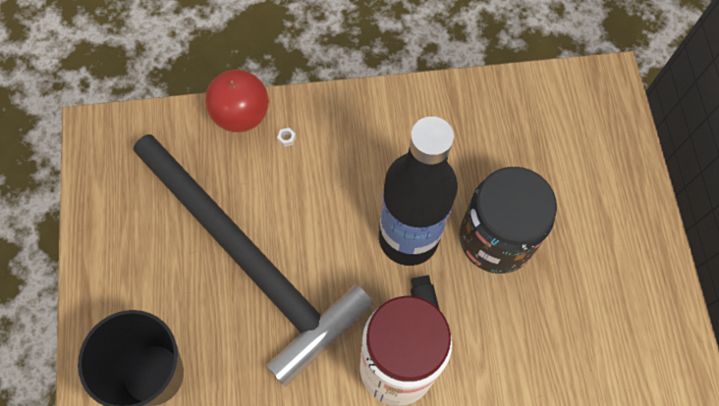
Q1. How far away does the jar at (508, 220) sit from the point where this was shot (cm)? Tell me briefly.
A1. Somewhere near 67.0 cm.

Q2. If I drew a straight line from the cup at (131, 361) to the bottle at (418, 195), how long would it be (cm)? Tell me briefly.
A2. roughly 31.7 cm

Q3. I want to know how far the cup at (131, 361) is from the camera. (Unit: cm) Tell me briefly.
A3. 72.0 cm.

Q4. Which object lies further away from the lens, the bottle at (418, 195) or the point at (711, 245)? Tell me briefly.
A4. The point at (711, 245), by depth.

